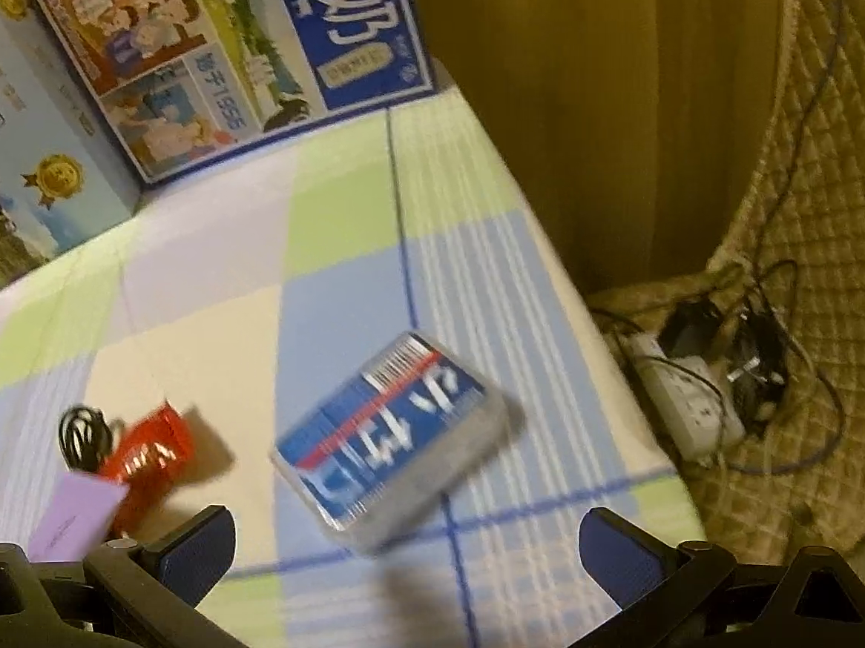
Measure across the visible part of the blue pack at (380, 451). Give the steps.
Physical size ≈ 8.4 cm
Opposite edges: (313, 513), (470, 369)
Size in the image = √((470 - 313)² + (513 - 369)²) = 213 px
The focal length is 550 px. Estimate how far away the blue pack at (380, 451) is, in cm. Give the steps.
Depth = focal length · physical size / size in the image = 550 · 8.4 / 213 = 21.7 cm
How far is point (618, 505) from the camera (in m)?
0.204
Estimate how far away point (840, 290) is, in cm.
48.4
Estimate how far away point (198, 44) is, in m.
0.359
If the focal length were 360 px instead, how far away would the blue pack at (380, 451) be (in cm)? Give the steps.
Depth = focal length · physical size / size in the image = 360 · 8.4 / 213 = 14.2 cm
